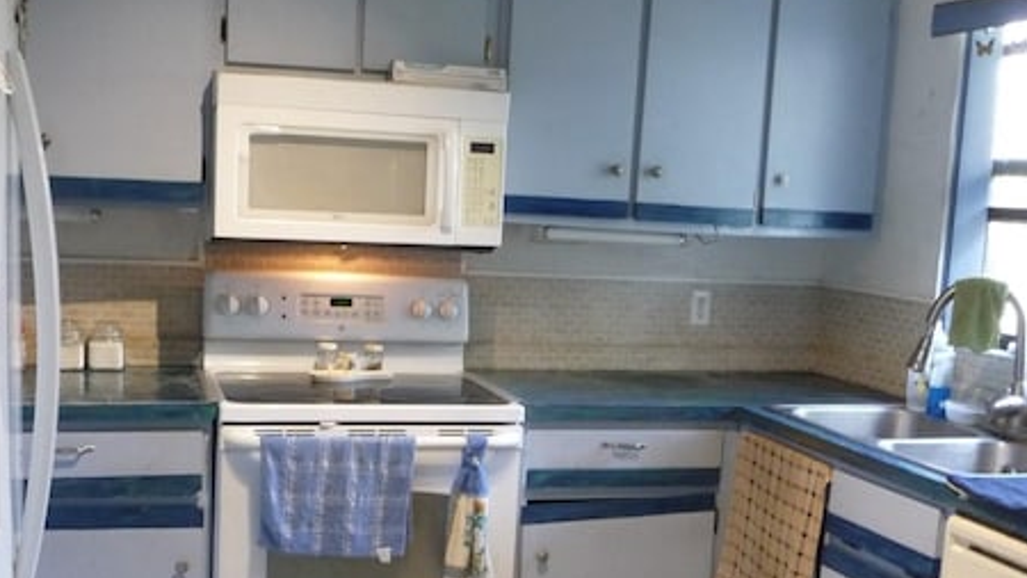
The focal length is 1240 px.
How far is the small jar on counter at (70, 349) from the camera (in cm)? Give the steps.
Edges: (71, 321), (71, 372)
Physical span ≈ 13.0 cm
Span in pixels = 372 − 321 = 51 px
Depth = focal length × physical span ÷ span in pixels = 1240 × 13.0 ÷ 51 = 316.1 cm
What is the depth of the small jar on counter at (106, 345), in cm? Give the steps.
Edges: (105, 324), (105, 372)
Physical span ≈ 12.2 cm
Span in pixels = 372 − 324 = 48 px
Depth = focal length × physical span ÷ span in pixels = 1240 × 12.2 ÷ 48 = 315.2 cm
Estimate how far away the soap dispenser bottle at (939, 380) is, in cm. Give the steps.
Edges: (942, 332), (935, 418)
Physical span ≈ 22.8 cm
Span in pixels = √((942 − 935)² + (418 − 332)²) = 86 px
Depth = focal length × physical span ÷ span in pixels = 1240 × 22.8 ÷ 86 = 328.7 cm
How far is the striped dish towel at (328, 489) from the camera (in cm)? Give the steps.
Edges: (259, 497), (412, 497)
Physical span ≈ 35.0 cm
Span in pixels = 412 − 259 = 153 px
Depth = focal length × physical span ÷ span in pixels = 1240 × 35.0 ÷ 153 = 283.7 cm
